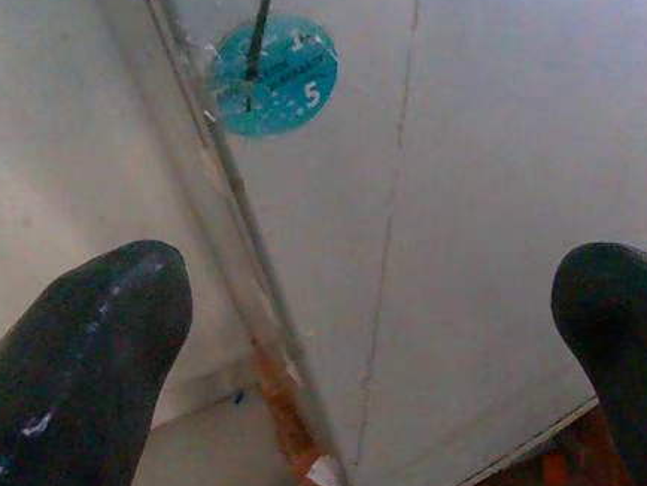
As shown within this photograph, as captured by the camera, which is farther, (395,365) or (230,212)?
(395,365)

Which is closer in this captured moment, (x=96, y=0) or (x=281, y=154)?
(x=281, y=154)

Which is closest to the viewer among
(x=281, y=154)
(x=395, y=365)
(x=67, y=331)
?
(x=67, y=331)

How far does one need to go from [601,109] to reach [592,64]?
42 millimetres

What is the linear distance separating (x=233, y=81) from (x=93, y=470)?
29.8 centimetres

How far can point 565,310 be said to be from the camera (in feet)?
0.336

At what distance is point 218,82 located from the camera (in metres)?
0.340

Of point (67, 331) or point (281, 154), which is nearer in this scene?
point (67, 331)

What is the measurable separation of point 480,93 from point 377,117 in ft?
0.264

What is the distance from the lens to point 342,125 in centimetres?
38.3

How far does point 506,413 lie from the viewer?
0.620 m

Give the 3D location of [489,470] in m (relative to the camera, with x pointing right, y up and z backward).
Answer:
(0.181, -0.248, -0.657)

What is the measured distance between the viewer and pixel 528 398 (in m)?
0.625

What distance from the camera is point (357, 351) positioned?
487 millimetres

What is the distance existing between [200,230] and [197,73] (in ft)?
1.978

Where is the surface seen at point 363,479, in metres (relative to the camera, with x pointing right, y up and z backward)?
(0.038, -0.225, -0.577)

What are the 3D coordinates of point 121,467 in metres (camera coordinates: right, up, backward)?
(-0.025, -0.028, -0.076)

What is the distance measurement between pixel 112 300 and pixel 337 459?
1.697ft

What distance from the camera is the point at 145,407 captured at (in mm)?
86

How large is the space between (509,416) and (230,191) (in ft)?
1.349

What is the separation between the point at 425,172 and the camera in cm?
42.8

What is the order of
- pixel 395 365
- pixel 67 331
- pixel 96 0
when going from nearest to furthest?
1. pixel 67 331
2. pixel 395 365
3. pixel 96 0

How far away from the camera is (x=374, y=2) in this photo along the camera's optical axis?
352mm
